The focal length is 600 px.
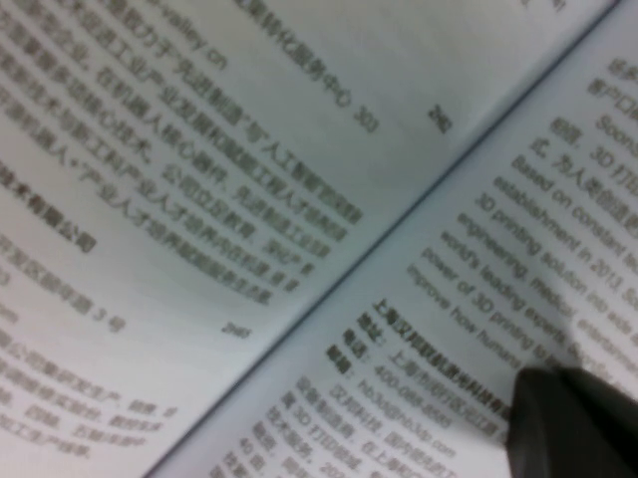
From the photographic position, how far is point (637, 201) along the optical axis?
0.382ft

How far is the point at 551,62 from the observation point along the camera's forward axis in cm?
12.6
